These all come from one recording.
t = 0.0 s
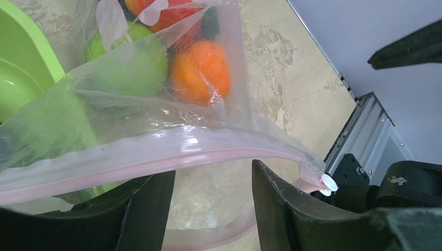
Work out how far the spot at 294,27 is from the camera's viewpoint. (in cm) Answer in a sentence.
The camera sees the spot at 294,27 at a depth of 44.9 cm.
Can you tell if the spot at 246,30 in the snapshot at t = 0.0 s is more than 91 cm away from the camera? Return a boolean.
false
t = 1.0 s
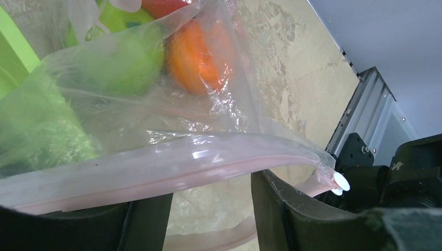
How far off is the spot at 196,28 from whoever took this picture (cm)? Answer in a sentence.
The spot at 196,28 lies at roughly 24.2 cm from the camera.
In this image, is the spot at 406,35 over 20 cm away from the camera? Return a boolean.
true
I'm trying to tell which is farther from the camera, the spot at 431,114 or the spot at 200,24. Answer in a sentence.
Of the spot at 431,114 and the spot at 200,24, the camera is farther from the spot at 431,114.
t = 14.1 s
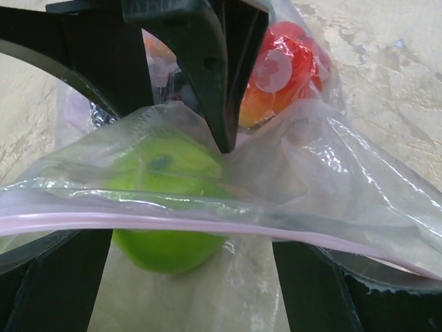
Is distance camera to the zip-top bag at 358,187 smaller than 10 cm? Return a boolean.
false
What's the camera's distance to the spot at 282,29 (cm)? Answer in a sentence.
The camera sees the spot at 282,29 at a depth of 19.0 cm.
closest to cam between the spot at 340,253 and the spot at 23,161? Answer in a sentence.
In this photo, of the spot at 340,253 and the spot at 23,161, the one closer to the camera is the spot at 340,253.
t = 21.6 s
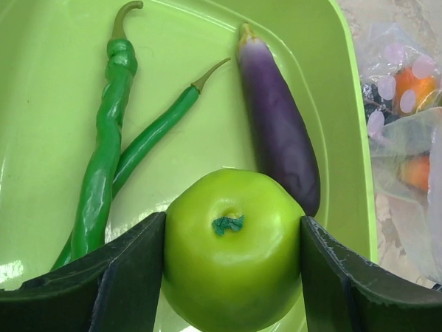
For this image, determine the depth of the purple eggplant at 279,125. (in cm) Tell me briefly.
The depth of the purple eggplant at 279,125 is 27.2 cm.
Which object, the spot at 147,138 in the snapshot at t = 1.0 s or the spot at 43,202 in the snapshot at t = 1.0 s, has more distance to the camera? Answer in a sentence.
Of the spot at 147,138 in the snapshot at t = 1.0 s and the spot at 43,202 in the snapshot at t = 1.0 s, the one sitting further away is the spot at 147,138 in the snapshot at t = 1.0 s.
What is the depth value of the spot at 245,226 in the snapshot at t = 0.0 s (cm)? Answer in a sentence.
The distance between the lens and the spot at 245,226 in the snapshot at t = 0.0 s is 27.8 cm.
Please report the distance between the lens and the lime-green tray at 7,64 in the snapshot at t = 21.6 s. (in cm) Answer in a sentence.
In camera coordinates, the lime-green tray at 7,64 in the snapshot at t = 21.6 s has a depth of 22.9 cm.
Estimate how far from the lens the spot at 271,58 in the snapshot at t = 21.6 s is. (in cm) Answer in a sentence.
The depth of the spot at 271,58 in the snapshot at t = 21.6 s is 30.1 cm.
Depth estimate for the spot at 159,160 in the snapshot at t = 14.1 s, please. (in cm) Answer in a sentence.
The spot at 159,160 in the snapshot at t = 14.1 s has a depth from the camera of 14.9 cm.
